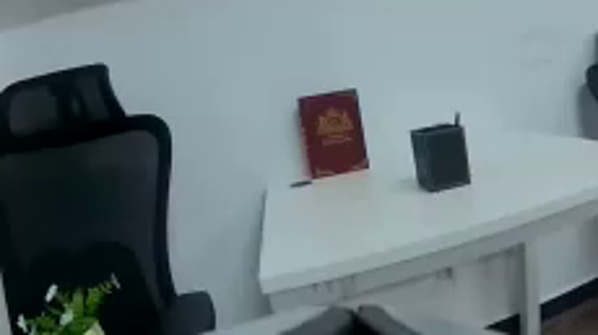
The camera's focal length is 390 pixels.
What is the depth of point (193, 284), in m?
1.030
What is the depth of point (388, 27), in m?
1.144
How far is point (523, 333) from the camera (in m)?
1.243
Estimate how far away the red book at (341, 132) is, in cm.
103.4
